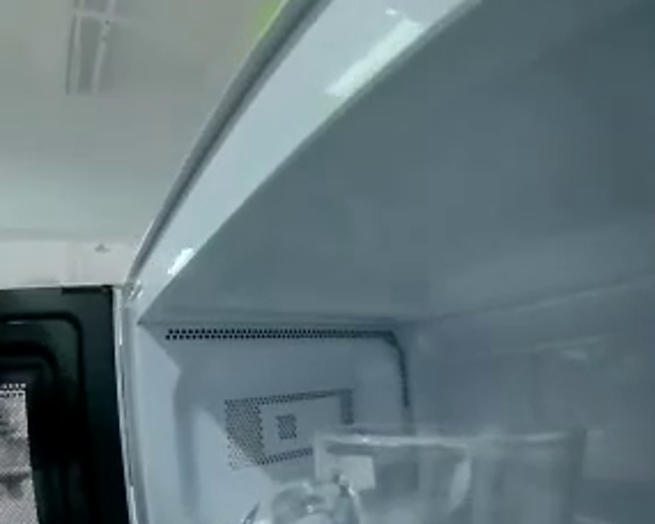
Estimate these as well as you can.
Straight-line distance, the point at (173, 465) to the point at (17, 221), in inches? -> 104.2 in
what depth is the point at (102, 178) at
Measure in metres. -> 2.303 m
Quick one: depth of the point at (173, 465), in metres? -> 0.181 m
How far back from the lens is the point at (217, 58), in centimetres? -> 264.7 cm
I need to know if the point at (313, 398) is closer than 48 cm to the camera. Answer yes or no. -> Yes
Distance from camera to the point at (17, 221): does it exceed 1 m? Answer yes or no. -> Yes
